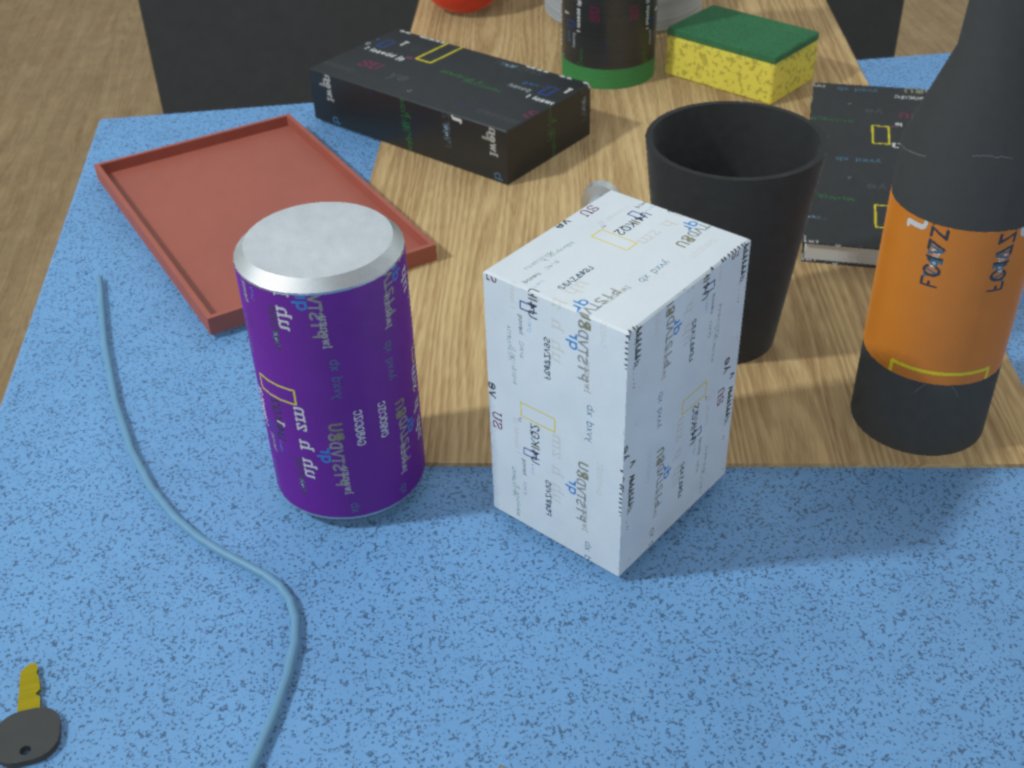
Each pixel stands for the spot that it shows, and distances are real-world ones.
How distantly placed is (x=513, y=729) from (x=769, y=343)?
10.13 inches

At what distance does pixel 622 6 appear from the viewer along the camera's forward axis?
0.820m

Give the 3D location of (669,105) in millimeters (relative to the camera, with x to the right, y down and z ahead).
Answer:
(111, -197, 832)

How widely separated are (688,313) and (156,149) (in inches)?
18.56

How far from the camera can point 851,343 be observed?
0.599 meters

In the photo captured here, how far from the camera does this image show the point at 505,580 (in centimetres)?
47.8

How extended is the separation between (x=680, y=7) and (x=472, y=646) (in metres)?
0.643

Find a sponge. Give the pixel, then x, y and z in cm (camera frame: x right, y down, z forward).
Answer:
(741, 53), at (16.0, -23.0, 82.1)

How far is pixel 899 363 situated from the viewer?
0.508 m

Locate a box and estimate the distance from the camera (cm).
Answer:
(452, 104), 75.3 cm

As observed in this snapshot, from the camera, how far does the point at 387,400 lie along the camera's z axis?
47.3cm

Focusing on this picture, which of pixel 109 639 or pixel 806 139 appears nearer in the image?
pixel 109 639

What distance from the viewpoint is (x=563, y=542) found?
0.488 m

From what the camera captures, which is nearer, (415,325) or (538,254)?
(538,254)

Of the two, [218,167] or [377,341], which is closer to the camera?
[377,341]

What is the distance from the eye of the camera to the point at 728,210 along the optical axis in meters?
0.522

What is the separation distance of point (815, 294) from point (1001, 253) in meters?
0.172

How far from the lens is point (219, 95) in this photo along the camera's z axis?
45.18 inches

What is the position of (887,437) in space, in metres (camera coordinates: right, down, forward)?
(0.170, 0.024, 0.532)
